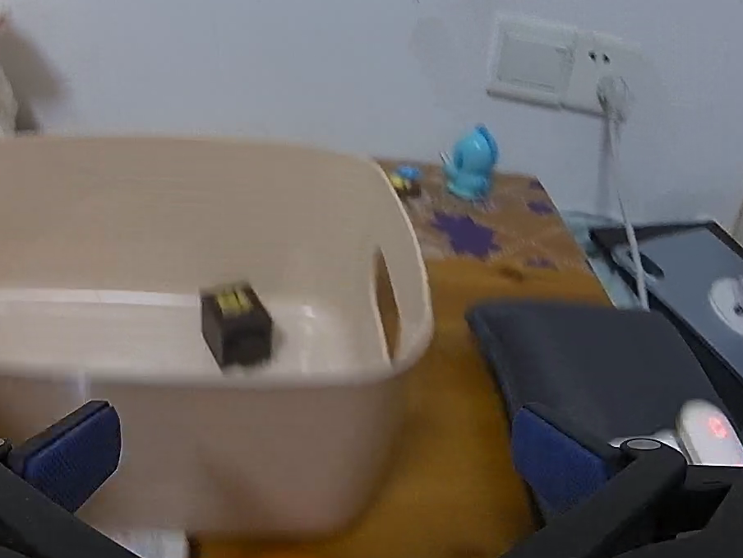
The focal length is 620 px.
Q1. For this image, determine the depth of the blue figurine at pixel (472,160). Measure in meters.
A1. I'd say 0.574 m.

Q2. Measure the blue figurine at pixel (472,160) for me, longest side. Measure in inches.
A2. It's 2.9 in long.

